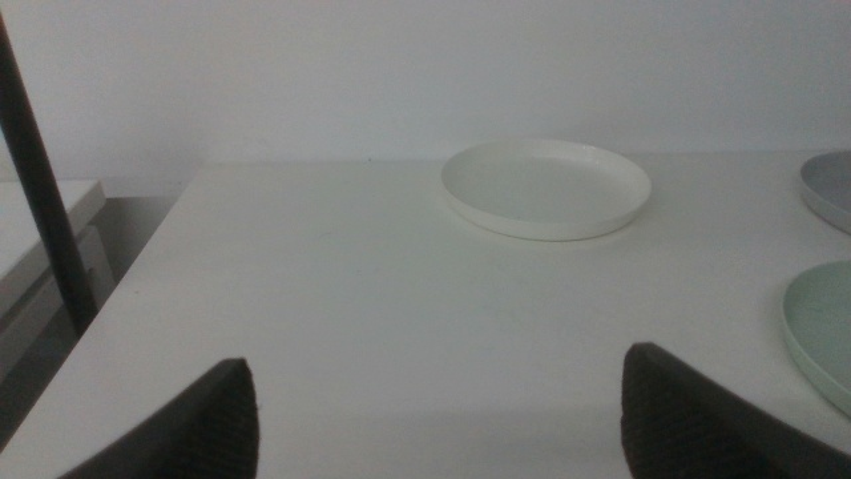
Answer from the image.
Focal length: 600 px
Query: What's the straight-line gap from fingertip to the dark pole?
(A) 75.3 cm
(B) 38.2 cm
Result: (B) 38.2 cm
